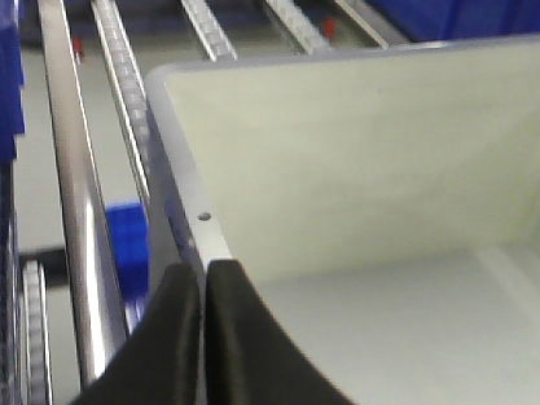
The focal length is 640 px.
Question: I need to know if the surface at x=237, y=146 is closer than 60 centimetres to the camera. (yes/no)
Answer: yes

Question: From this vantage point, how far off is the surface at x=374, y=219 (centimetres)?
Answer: 54.8 centimetres

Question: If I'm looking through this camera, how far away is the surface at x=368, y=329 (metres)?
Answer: 0.535 metres

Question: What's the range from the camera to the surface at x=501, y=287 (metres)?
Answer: 0.591 metres

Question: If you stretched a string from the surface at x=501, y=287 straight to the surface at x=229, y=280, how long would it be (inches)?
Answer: 20.8 inches

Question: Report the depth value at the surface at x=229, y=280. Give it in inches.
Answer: 4.3 inches

